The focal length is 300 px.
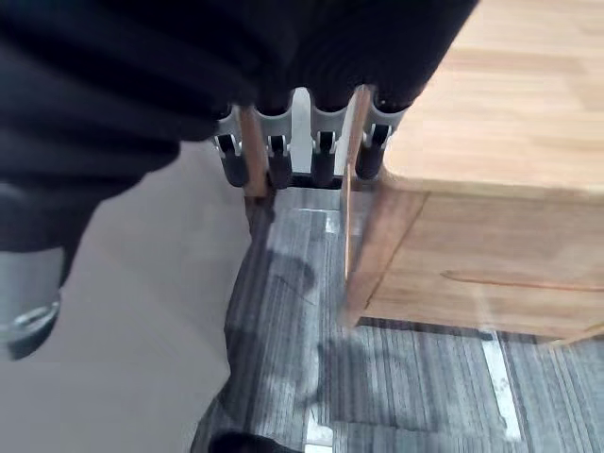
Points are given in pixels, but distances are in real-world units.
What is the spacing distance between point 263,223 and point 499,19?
1.865 feet

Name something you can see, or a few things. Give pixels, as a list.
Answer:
- wooden nightstand [473,188]

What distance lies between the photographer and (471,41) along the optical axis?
0.286m

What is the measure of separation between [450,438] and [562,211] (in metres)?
0.472

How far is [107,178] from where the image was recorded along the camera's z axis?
0.067 m

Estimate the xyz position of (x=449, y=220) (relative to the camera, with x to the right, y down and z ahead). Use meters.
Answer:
(0.130, -0.017, 0.240)

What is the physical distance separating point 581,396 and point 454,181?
0.626 meters

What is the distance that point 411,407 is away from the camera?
54.0cm

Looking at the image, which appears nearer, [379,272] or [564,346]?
[379,272]

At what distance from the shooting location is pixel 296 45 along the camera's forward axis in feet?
0.206

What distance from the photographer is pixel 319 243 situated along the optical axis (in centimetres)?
72.8

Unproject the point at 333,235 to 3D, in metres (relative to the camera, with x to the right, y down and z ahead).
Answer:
(0.113, -0.014, 0.737)

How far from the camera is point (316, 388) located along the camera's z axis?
0.561 meters

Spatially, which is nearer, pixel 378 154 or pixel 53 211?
pixel 53 211

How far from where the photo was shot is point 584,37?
11.31 inches

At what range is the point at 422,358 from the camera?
1.906 ft

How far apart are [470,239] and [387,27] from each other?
0.252m
